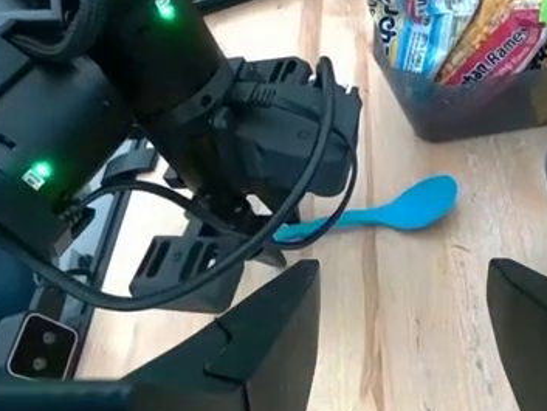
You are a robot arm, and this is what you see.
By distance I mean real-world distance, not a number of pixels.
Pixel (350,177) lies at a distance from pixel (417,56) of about 10.6 centimeters.
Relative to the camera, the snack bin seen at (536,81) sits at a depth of 29.6 centimeters.
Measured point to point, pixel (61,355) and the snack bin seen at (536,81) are 37.5 centimeters apart.
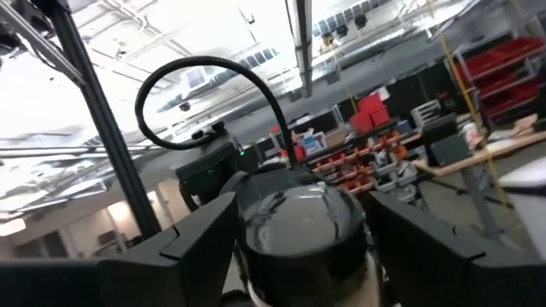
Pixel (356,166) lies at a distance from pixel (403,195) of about 41.1 centimeters.
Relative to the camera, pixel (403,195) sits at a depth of 208.0 centimeters.
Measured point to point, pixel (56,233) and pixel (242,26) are 437.1 centimeters apart.
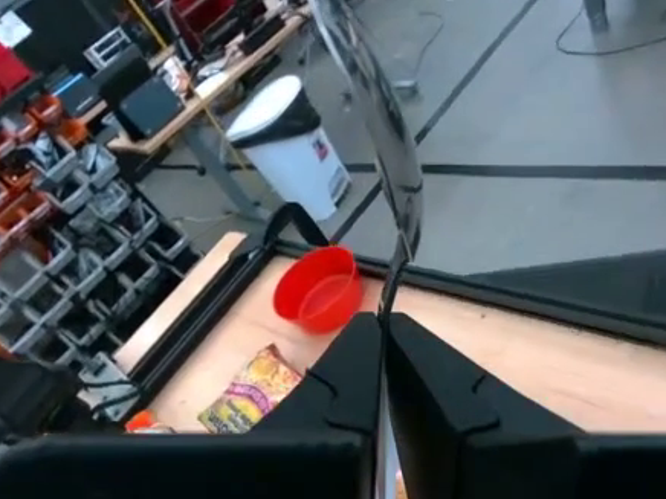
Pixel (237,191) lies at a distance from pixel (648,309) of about 233.1 centimeters.
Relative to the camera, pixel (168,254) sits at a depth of 232.9 centimeters.
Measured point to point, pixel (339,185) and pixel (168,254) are 90.1 centimeters apart.
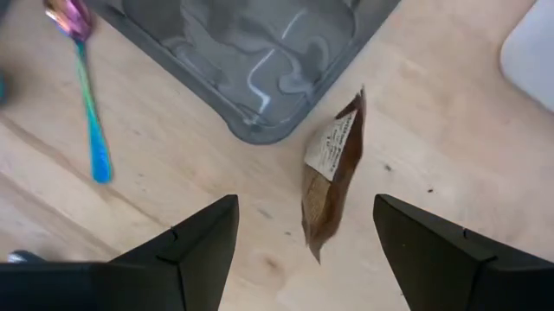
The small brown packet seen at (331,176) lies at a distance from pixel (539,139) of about 21.6 centimeters.
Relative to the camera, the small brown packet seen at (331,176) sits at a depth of 13.7 centimeters.
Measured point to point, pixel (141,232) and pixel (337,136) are 20.7 centimeters apart.
